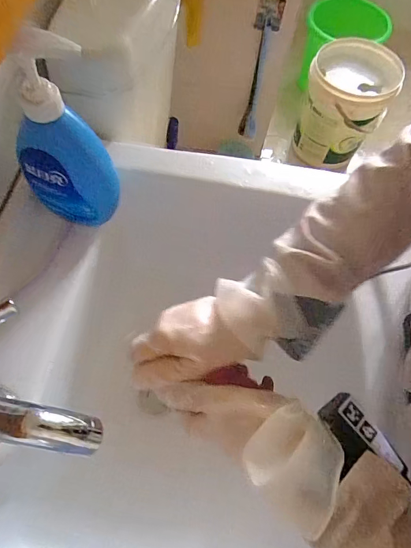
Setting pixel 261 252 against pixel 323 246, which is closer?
pixel 323 246

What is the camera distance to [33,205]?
446mm

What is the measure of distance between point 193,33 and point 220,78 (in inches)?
10.01

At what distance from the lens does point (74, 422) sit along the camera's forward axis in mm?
256

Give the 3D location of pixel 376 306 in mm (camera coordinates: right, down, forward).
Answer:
(214, 42, 469)

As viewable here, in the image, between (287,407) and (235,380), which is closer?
(287,407)

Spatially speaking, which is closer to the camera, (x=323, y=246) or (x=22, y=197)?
(x=323, y=246)

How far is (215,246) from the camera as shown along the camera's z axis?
526 millimetres

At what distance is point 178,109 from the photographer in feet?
4.771

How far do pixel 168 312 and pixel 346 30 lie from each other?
6.870 ft

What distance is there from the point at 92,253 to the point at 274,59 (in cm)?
142.5

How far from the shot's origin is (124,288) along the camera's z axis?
1.763 ft

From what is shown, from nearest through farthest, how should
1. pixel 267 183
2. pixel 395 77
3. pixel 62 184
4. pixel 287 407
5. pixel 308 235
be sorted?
pixel 287 407, pixel 308 235, pixel 62 184, pixel 267 183, pixel 395 77

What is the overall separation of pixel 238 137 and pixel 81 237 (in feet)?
4.494

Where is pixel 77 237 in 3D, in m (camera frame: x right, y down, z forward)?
(-0.176, -0.050, 0.490)

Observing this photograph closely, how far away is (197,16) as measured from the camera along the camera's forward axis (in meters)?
1.077

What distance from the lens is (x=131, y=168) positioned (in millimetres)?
455

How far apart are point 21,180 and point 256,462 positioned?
388mm

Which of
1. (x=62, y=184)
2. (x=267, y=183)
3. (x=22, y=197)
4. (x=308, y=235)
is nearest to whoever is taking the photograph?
(x=308, y=235)

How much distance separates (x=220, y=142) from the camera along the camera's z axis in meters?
1.677

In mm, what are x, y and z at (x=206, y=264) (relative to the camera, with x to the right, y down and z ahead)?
(1, -13, 540)

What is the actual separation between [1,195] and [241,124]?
1.397 metres

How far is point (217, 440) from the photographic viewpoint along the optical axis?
0.283 m
